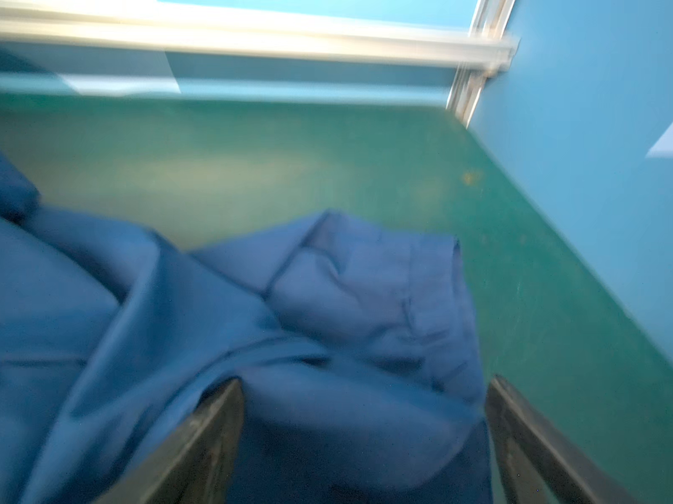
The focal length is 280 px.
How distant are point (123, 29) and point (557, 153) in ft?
1.497

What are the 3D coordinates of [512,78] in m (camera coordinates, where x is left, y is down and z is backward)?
(-0.214, -0.197, -0.319)

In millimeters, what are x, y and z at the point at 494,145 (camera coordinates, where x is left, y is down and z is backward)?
(-209, -131, -353)

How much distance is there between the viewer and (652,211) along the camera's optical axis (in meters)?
0.199

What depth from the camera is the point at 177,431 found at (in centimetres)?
7.6

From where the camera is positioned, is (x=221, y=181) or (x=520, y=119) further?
(x=520, y=119)

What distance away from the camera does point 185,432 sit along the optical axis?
0.076 metres

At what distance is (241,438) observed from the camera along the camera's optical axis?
103mm

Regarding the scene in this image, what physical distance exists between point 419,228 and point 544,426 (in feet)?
0.610

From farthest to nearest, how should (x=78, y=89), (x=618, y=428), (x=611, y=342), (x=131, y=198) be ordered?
(x=78, y=89)
(x=131, y=198)
(x=611, y=342)
(x=618, y=428)

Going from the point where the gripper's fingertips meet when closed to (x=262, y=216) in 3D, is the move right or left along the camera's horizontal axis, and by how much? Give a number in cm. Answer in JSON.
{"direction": "left", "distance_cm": 6.7}

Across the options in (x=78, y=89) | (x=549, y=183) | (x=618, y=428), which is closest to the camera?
(x=618, y=428)

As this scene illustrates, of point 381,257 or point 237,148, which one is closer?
point 381,257

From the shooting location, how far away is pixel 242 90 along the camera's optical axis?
0.375 metres

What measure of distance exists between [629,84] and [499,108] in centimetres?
14.9

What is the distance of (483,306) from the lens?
0.664 ft

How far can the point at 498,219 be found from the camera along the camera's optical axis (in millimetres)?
259

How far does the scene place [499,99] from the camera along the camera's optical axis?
13.44 inches

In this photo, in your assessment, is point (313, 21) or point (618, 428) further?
point (313, 21)

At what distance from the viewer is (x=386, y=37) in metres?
0.310

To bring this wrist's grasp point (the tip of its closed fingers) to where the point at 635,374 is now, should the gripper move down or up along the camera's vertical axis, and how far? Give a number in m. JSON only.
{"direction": "down", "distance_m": 0.031}

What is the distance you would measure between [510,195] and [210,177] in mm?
300

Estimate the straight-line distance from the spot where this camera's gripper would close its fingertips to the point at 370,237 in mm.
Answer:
129

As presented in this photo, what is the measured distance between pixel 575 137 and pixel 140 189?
1.318 feet

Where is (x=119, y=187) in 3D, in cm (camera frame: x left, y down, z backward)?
(18.4, -5.2, -25.1)

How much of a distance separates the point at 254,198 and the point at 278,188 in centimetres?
2.4

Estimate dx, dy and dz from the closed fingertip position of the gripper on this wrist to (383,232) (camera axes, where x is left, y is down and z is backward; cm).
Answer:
(-3.1, -6.0, -11.7)
